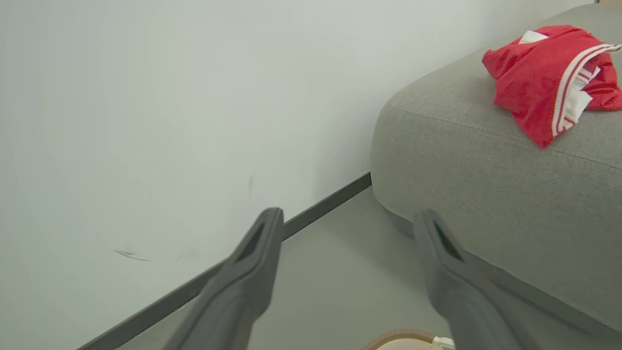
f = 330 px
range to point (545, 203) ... 411mm
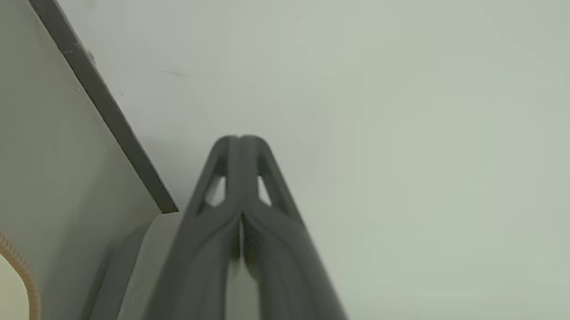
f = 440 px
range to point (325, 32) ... 465mm
